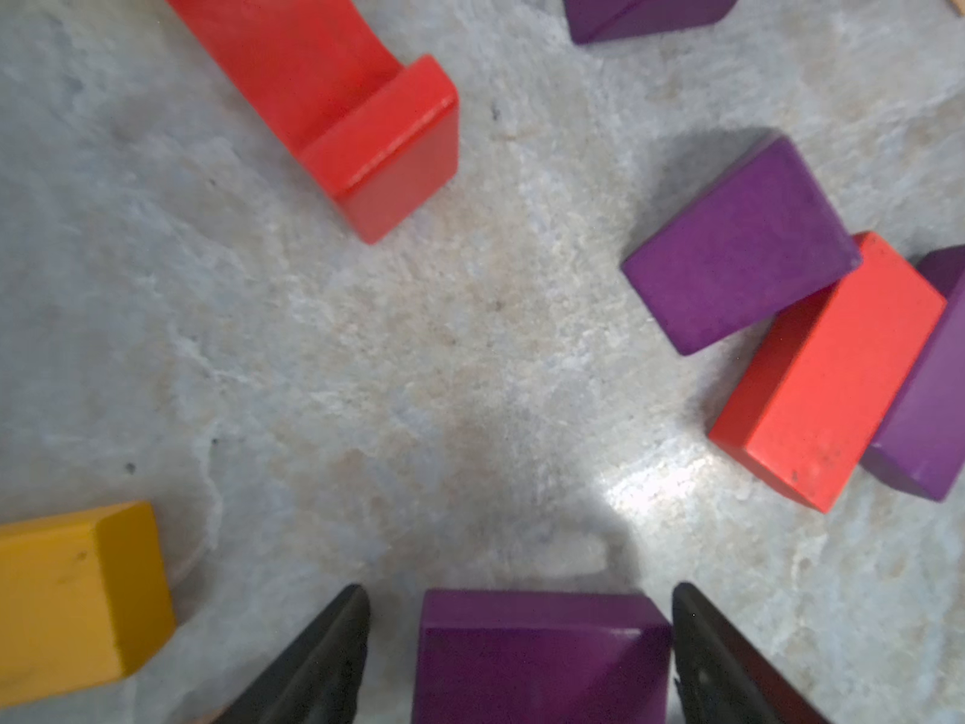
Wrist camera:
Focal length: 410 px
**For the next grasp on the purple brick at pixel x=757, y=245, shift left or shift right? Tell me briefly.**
Confirmed: right.

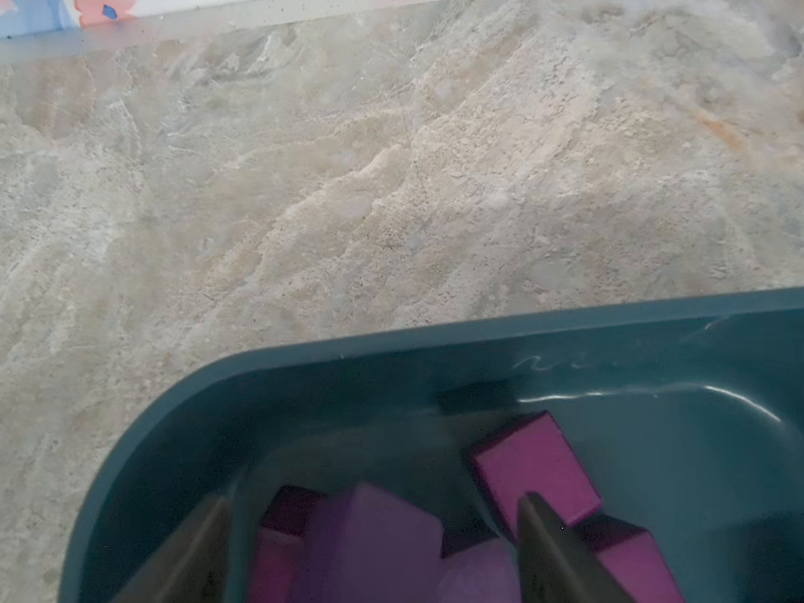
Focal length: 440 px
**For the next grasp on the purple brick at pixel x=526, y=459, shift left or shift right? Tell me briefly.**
Confirmed: right.

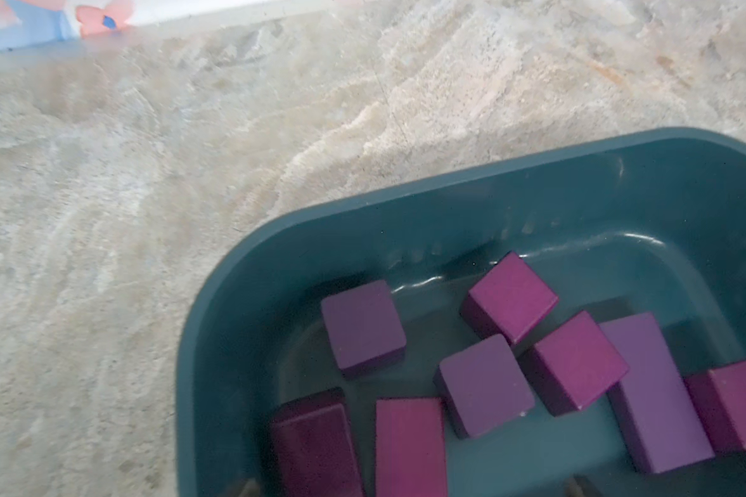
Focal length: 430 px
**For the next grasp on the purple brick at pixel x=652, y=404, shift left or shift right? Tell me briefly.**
Confirmed: right.

